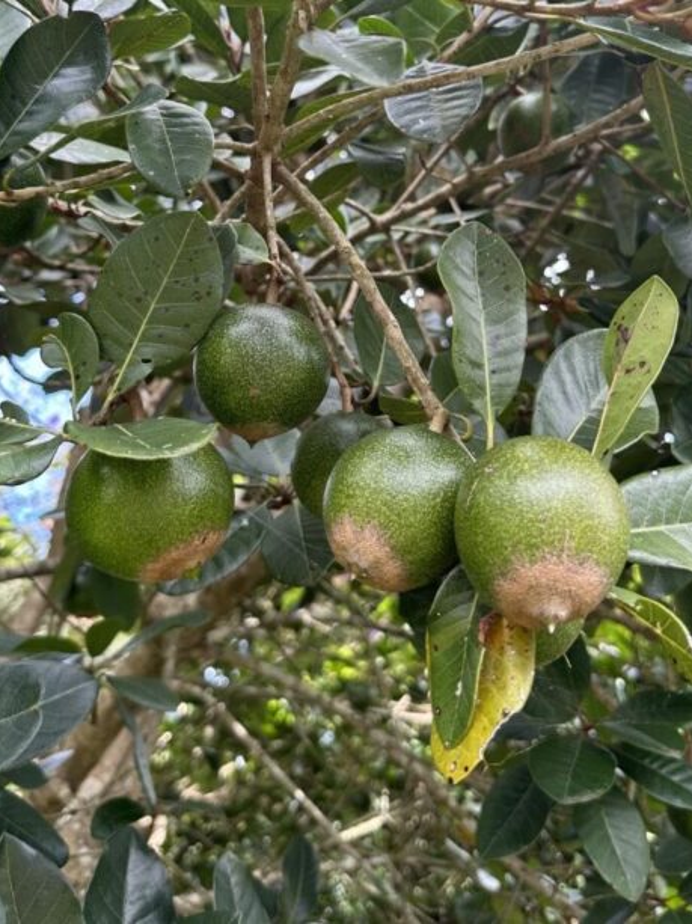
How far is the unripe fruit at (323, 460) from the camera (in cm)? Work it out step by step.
Edges: (376, 416), (306, 510)
True size ≈ 4.8 cm
Apparent size = √((376 − 306)² + (510 − 416)²) = 117 px
Focal length ≈ 1040 px
Distance = focal length × true size ÷ apparent size = 1040 × 4.8 ÷ 117 = 42.7 cm
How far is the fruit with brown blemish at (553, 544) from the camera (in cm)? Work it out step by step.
Edges: (542, 436), (542, 628)
True size ≈ 5.6 cm
Apparent size = 628 − 436 = 192 px
Distance = focal length × true size ÷ apparent size = 1040 × 5.6 ÷ 192 = 30.3 cm
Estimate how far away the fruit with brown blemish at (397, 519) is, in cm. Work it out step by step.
Edges: (397, 427), (397, 592)
True size ≈ 5.4 cm
Apparent size = 592 − 427 = 165 px
Distance = focal length × true size ÷ apparent size = 1040 × 5.4 ÷ 165 = 34.0 cm
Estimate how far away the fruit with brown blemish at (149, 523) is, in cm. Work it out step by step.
Edges: (65, 514), (233, 514)
True size ≈ 6.2 cm
Apparent size = 233 − 65 = 168 px
Distance = focal length × true size ÷ apparent size = 1040 × 6.2 ÷ 168 = 38.4 cm
